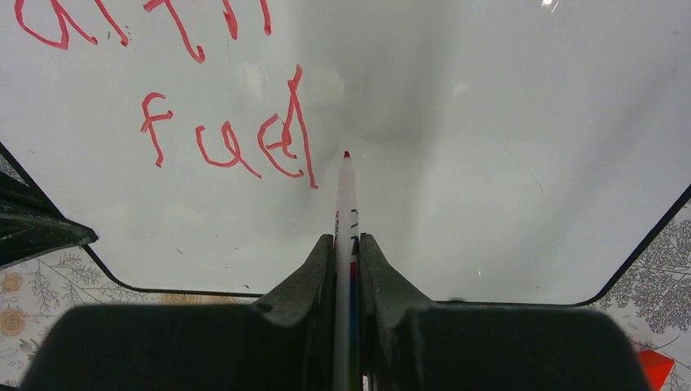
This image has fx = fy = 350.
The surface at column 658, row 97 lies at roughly seven inches from the camera.
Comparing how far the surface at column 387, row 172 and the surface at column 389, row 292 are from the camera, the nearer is the surface at column 389, row 292.
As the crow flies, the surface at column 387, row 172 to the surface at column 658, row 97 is five inches.
